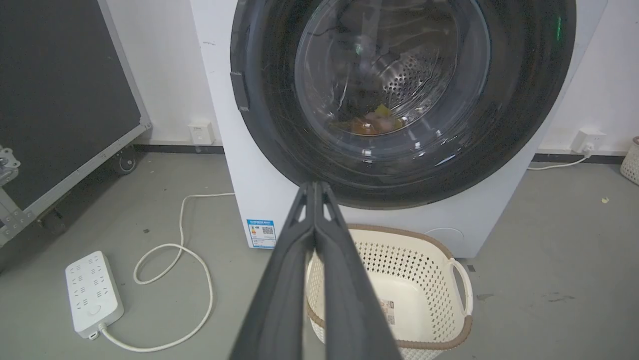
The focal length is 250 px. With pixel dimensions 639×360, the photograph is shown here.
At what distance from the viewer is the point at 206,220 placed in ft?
2.635

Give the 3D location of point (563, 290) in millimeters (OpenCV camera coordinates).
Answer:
(617, 294, 579)

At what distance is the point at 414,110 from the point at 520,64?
0.164 m

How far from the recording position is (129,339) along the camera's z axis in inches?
20.17

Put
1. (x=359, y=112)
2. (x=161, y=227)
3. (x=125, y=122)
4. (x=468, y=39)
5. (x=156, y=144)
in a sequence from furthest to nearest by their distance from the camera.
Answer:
(x=156, y=144) > (x=125, y=122) > (x=161, y=227) > (x=359, y=112) > (x=468, y=39)

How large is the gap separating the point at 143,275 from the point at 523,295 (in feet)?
3.210

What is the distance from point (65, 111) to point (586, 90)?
181.9 cm

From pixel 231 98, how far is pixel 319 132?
16.9 cm

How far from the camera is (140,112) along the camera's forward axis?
41.22 inches

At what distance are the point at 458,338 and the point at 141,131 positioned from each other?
1.285 m

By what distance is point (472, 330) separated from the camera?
0.519 meters

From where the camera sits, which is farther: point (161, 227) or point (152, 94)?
point (152, 94)

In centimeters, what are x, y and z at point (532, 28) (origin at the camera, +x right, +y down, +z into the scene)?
(28.6, -19.5, 30.9)

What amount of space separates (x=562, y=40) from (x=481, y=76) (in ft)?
0.332

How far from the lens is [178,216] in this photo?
0.825m

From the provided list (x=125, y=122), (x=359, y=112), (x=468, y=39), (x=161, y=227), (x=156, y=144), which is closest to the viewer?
(x=468, y=39)

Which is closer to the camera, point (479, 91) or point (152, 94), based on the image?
point (479, 91)

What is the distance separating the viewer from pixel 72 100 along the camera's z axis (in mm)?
741

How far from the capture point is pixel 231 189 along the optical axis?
93.9 centimetres

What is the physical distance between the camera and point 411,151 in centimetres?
47.0

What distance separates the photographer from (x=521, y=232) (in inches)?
29.02

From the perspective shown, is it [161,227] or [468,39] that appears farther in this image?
[161,227]

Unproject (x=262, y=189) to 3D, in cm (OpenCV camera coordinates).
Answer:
(-12.6, 3.4, 54.4)
